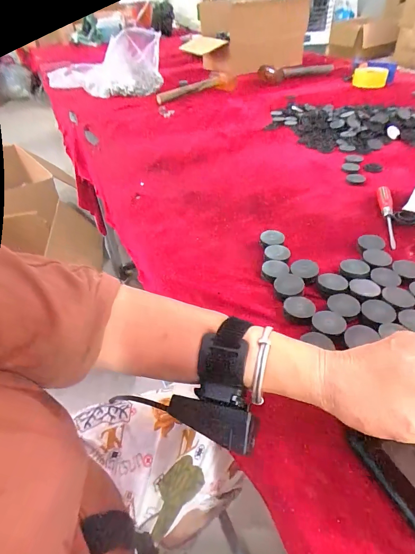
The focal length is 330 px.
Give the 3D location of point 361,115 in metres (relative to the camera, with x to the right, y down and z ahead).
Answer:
(0.375, -0.394, 0.807)

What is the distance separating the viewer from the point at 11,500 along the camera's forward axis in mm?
179

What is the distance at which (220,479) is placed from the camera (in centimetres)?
42.9

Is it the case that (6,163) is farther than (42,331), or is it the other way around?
(6,163)

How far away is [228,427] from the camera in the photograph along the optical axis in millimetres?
252

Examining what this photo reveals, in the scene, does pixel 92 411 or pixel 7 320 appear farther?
pixel 92 411

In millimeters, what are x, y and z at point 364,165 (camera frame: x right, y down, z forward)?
(319, -226, 671)

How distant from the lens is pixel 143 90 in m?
1.181

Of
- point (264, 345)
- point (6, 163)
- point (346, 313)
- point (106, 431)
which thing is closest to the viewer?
point (264, 345)

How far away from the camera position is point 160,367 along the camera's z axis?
26.6 centimetres

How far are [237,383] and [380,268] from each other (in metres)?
0.252

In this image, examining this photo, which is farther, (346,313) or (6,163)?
(6,163)

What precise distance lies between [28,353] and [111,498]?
188 mm

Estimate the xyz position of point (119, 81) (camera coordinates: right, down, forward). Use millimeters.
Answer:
(-325, -725, 1229)

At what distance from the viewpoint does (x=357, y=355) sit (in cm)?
23.2

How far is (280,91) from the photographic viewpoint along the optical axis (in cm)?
111.2

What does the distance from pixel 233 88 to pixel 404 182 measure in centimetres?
72.0

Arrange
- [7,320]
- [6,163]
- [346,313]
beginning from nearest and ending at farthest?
[7,320] < [346,313] < [6,163]

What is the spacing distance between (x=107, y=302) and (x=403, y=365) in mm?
213

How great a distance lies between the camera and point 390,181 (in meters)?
0.646

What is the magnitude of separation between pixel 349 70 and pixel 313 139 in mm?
898

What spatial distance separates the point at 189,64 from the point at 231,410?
1785mm

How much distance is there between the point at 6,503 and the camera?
17.7 cm
